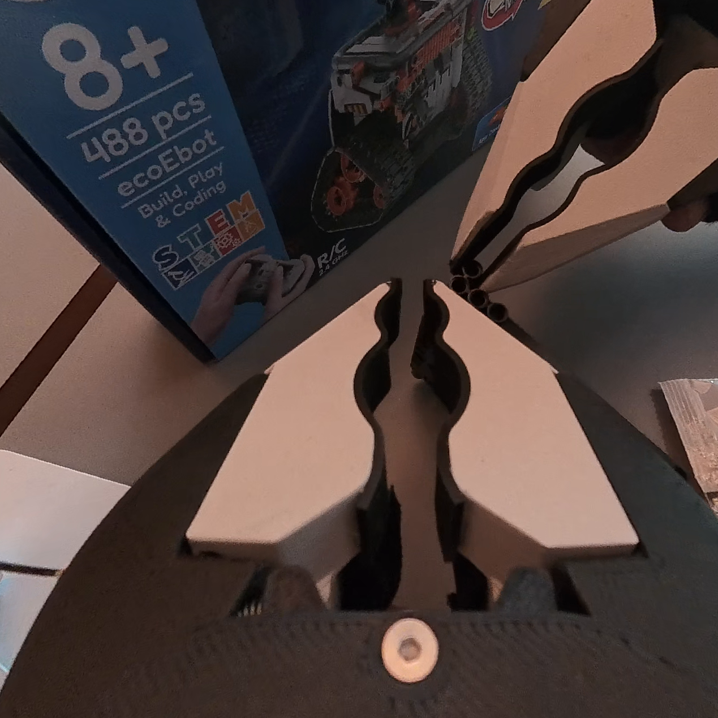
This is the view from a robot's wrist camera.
Input: How far from point (19, 546) is point (323, 349) in centimeters?
Output: Around 20.2 cm, point to point.
Input: what's the real distance point (149, 536) to point (220, 271)
Give it in centimeters.
Output: Around 15.9 cm.
Input: Find the distance between point (323, 349) and the camera. Give it in centimeters.
Output: Roughly 10.4 cm.
Input: Out of point (19, 546) and point (562, 19), which is closer in?
Output: The nearer one is point (562, 19).
Input: Of point (396, 286) and point (271, 63), which is a longer way from the camera?
Output: Looks like point (271, 63).
Input: Which of the two, point (149, 536) or point (220, 271), is further from the camera?
Output: It would be point (220, 271).
